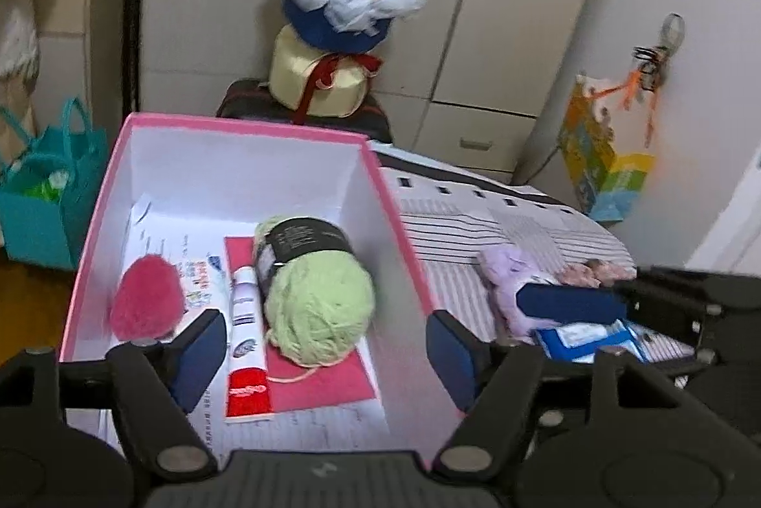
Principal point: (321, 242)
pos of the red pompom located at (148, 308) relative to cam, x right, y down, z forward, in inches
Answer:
(-4.7, 2.8, 12.4)
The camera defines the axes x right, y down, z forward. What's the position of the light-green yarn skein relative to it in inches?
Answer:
(0.0, 2.4, 12.5)
